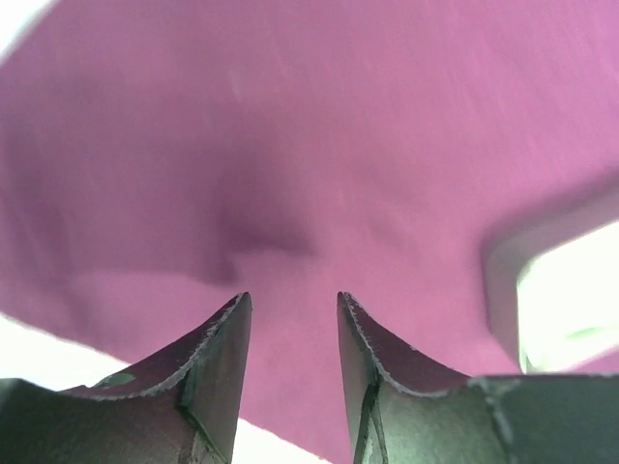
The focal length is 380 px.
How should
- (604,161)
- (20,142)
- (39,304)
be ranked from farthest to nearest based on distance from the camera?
1. (604,161)
2. (39,304)
3. (20,142)

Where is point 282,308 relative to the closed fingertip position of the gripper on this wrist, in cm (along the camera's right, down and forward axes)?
(-0.7, 1.1, 3.2)

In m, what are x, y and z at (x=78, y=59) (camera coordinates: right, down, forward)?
(-0.070, -0.052, 0.110)

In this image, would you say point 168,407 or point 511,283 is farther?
point 511,283

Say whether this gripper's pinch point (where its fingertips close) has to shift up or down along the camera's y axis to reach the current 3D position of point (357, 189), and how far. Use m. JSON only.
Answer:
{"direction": "up", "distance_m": 0.043}

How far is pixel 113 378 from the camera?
7.2cm

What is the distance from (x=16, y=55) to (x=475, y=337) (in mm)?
243

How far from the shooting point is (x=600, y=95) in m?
0.154

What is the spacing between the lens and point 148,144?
0.127m

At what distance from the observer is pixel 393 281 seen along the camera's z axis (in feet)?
0.610

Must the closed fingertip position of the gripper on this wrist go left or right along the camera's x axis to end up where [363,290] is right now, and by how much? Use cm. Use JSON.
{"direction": "right", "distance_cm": 3.1}

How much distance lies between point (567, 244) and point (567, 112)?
0.195ft

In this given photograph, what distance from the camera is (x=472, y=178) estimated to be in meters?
0.163

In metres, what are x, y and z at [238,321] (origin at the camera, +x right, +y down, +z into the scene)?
(-0.025, 0.028, 0.120)

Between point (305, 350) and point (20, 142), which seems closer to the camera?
point (20, 142)

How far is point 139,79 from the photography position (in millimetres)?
116

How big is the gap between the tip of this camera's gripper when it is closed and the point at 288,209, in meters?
0.035

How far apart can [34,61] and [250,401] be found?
184 mm

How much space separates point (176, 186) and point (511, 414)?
12.9cm

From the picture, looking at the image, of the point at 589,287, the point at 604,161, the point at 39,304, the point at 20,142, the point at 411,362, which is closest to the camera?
the point at 411,362

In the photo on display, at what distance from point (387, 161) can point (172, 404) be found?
0.117 meters

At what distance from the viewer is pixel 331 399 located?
0.749 ft

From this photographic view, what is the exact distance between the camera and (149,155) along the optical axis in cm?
12.9

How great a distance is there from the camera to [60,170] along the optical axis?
0.125m

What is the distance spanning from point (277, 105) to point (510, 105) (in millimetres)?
92

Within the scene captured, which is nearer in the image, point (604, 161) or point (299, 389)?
point (604, 161)

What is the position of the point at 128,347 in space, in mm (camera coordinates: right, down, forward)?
(-86, 52, 172)
